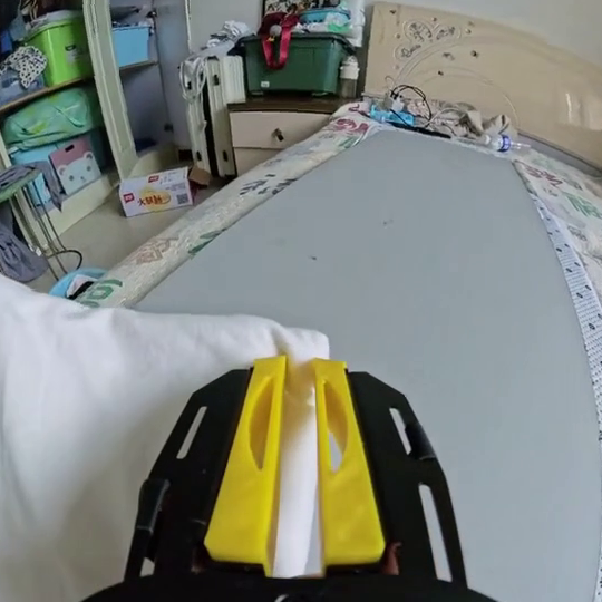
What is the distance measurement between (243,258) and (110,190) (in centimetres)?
204.9

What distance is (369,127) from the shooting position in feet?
3.567

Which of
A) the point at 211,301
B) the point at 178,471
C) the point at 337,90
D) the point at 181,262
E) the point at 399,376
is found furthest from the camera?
the point at 337,90

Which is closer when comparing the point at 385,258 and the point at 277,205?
the point at 385,258

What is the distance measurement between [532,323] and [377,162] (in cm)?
54.1

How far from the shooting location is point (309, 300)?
0.963ft

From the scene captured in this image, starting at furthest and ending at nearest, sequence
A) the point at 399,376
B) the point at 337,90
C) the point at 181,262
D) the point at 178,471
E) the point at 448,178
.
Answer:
the point at 337,90 → the point at 448,178 → the point at 181,262 → the point at 399,376 → the point at 178,471

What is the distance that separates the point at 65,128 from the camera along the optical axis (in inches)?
56.67

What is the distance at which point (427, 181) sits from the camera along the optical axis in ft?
2.013

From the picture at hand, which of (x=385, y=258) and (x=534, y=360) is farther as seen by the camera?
(x=385, y=258)

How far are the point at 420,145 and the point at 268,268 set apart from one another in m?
0.841

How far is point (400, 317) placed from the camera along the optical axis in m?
0.281

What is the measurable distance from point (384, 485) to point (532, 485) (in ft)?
0.583

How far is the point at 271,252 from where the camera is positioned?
0.368 m

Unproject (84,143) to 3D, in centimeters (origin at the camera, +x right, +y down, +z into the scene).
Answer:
(-136.6, -109.3, 167.3)

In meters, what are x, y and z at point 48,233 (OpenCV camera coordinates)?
(-1.404, -0.455, 1.455)

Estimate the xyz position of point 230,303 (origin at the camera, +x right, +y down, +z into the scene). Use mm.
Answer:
(-66, 1, 290)

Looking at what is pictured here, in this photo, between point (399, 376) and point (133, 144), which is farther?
point (133, 144)

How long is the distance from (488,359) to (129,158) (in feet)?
7.550

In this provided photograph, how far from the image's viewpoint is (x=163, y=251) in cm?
42.6

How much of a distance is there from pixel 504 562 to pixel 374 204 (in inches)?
18.91

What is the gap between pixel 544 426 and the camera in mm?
194

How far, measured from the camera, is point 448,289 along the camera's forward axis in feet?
1.062
